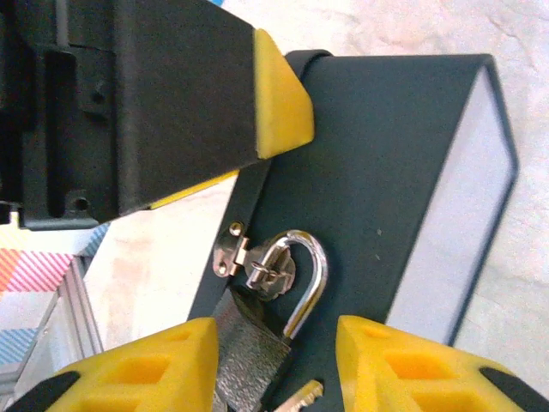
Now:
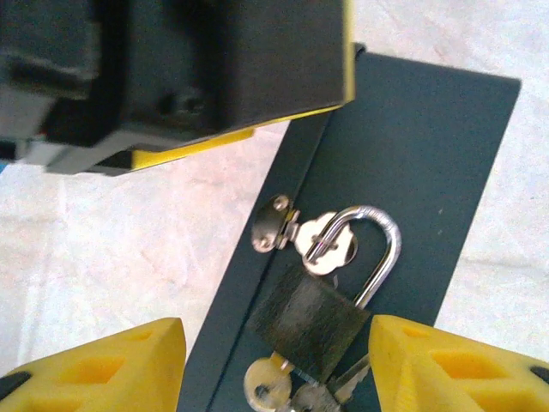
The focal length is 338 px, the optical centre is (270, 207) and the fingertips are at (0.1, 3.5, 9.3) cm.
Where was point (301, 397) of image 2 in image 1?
out of view
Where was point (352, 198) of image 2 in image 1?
[300, 221]
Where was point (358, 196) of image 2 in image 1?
[306, 218]
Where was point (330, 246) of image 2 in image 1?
[271, 272]
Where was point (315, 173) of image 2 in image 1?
[268, 199]
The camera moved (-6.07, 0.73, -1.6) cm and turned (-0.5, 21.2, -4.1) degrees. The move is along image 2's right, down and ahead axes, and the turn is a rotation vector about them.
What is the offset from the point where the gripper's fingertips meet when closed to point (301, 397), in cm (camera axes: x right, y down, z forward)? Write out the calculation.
Match in image 1: out of view, so can't triangulate
Depth ≈ 11.8 cm
Right of the camera = (x − centre x) × depth / focal length = (301 − 270) × 11.8 / 338 = 1.1 cm
Down from the camera = (y − centre y) × depth / focal length = (397 − 207) × 11.8 / 338 = 6.6 cm
Offset = (right, down, depth) − fingertips = (1.1, 6.6, 11.8) − (0.1, 3.5, 9.3) = (1.0, 3.1, 2.5) cm
Between the fingers? no
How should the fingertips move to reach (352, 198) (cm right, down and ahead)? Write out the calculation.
Match in image 1: (300, 221)
Lens distortion: small
With the camera's turn undone = (300, 221) rotated by (0.5, -21.2, 4.1) degrees = (171, 216)
Disparity in x = 171 − 352 = -181 px
Pixels from centre = 171 − 270 = -99 px
Depth = (focal length × move right − pixels from centre × move ahead) / disparity = (338 × (-6.07) − (-99) × (-1.6)) / (-181) = (-2051.66 − 158.4) / (-181) = -2210.06 / (-181) = 12.2 cm
Right of the camera = (x − centre x) × depth / focal length = (352 − 270) × 12.2 / 338 = 3.0 cm
Down from the camera = (y − centre y) × depth / focal length = (198 − 207) × 12.2 / 338 = -0.3 cm
Offset = (right, down, depth) − fingertips = (3.0, -0.3, 12.2) − (0.1, 3.5, 9.3) = (2.9, -3.8, 2.9) cm
Between the fingers? no
